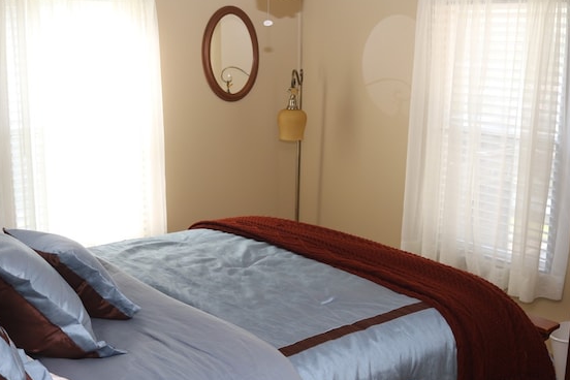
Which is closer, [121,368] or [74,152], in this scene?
[121,368]

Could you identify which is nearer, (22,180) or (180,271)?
(180,271)

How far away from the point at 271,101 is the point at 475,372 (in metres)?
3.07

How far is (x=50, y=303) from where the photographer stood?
1888mm

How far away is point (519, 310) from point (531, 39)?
1.62 metres

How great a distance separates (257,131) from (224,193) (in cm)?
51

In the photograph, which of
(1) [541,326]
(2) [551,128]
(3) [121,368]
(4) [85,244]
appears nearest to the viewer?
(3) [121,368]

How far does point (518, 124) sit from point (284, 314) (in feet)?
6.58

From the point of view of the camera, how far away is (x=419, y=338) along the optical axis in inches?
93.2

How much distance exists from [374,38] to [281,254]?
6.66 feet

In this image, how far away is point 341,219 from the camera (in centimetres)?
505

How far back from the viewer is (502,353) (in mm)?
2523

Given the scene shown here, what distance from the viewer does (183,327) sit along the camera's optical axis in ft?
7.11

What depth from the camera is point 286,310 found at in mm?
2480

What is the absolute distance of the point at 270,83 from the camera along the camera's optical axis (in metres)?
5.10

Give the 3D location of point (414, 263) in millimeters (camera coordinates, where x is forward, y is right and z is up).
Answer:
(2935, 538, -307)

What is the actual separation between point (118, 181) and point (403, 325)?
8.12 ft

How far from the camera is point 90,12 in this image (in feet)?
13.4

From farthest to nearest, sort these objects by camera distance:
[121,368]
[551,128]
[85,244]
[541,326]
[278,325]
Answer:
[85,244] > [551,128] > [541,326] > [278,325] > [121,368]

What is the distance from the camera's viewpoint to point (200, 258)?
10.00 ft

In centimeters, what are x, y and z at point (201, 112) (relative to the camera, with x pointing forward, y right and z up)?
(477, -56, 53)

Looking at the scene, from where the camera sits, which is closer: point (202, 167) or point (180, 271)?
point (180, 271)

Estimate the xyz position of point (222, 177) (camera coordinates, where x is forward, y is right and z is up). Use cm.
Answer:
(498, -44, 9)
